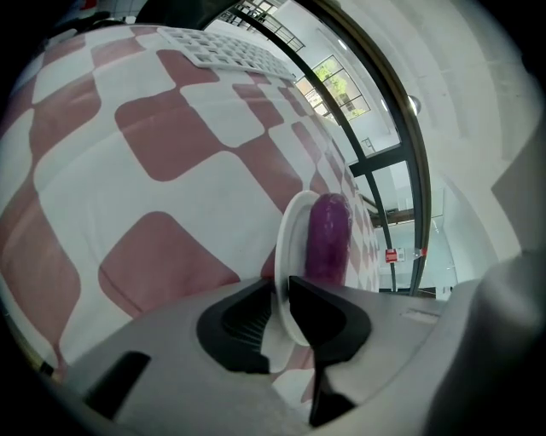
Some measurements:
[request] For the log: distance between point [265, 182] and the plate at [293, 248], in cm? Number only.
[reply] 7.3
[request] Can you tell if point [234, 218] is closer to the camera than point [310, 106]? Answer yes or no.
[reply] Yes.
[request] Work out how far the plate at [293, 248] is from the camera's viewpoint. (in cm) Number only.
[reply] 13.3
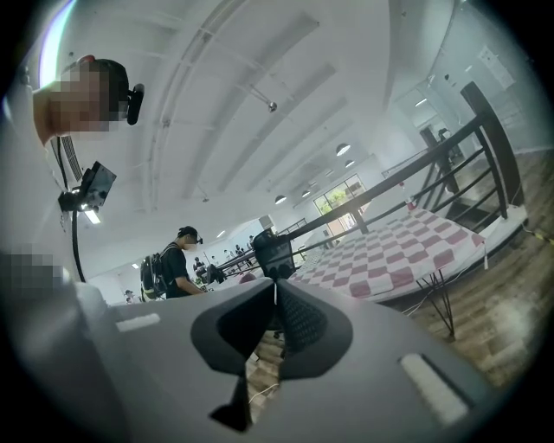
[request] For the log: distance between the table at [390, 252] and point [321, 157], in cm? Number only.
[reply] 639.7
[request] Can you tell if the table at [390, 252] is closer to the camera than point [321, 157]? Answer yes or no.
[reply] Yes.
[request] Work out how far point [199, 130] is from the camera's viewpoint. (in cm) Number only.
[reply] 241.6
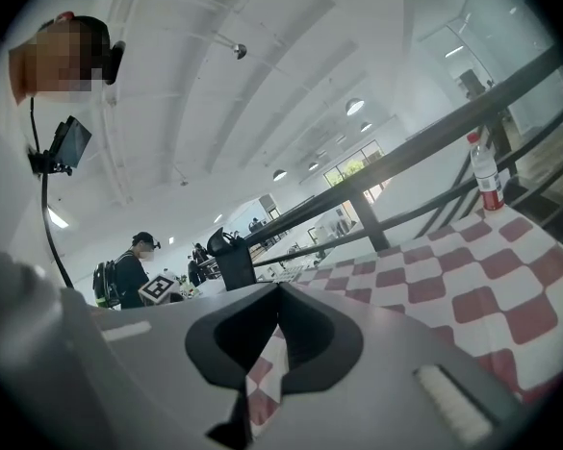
[request] For the log: distance between point [234, 200] and point [322, 158], in cm? Number only.
[reply] 427.0
[request] Can you tell if point [322, 158] is closer to the camera than point [234, 200]? Answer yes or no.
[reply] No.
[request] Work out how far point [246, 140] is from the camera's viewpoint. (in cm) Number only.
[reply] 409.5
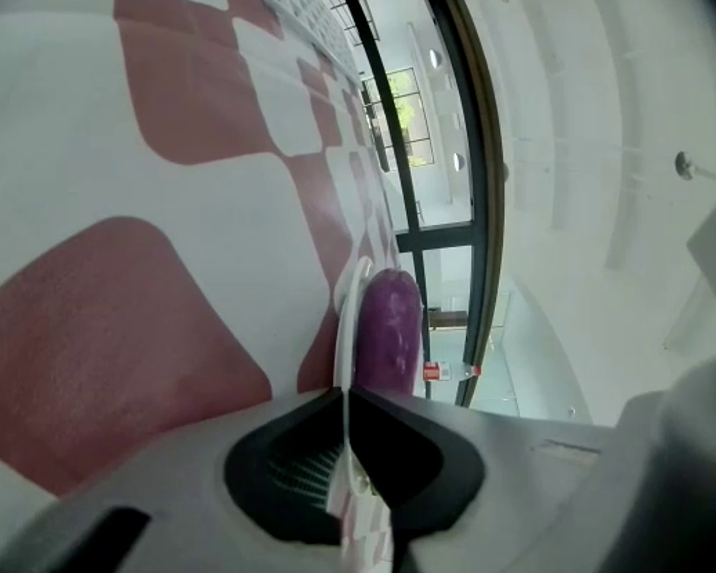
[request] For the log: distance between the eggplant at [389, 332] and point [255, 269], in cm? Number only.
[reply] 8.8
[request] Can you tell if point [232, 344] is closer to the camera than point [308, 242]? Answer yes or no.
[reply] Yes.
[request] Work out how far the eggplant at [389, 332] is from the camera's viewpoint. (in cm) Number only.
[reply] 12.8
